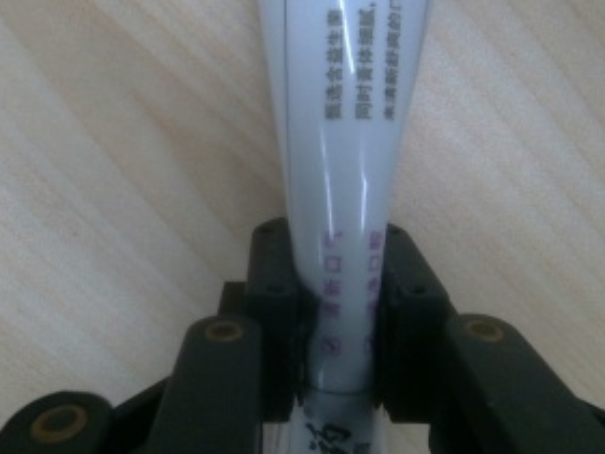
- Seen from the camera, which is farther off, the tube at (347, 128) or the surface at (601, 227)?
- The more distant is the surface at (601, 227).
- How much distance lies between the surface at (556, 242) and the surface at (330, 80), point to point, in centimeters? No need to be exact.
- Close to 8 cm.
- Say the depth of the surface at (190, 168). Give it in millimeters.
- 105 mm from the camera.
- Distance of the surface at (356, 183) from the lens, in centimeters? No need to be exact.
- Roughly 7 cm.
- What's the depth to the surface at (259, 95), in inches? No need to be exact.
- The depth is 4 in.
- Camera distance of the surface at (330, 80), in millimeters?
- Looks like 68 mm.
